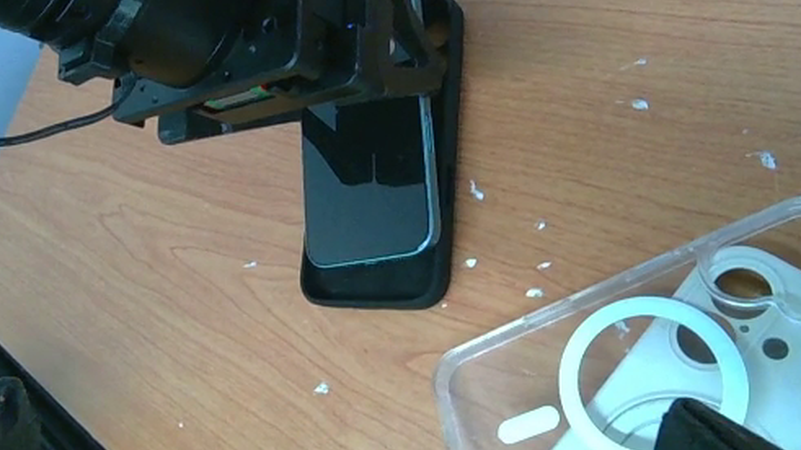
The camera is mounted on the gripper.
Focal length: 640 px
Determine the axial distance between the fingertips and the black case seen at (x=374, y=286). Tell me briefly.
Answer: Still 17.0 cm.
To get my fingers lined up with the black case seen at (x=374, y=286), which way and how far do I move sideways? Answer in a sentence.
Answer: That's 1.2 cm to the right.
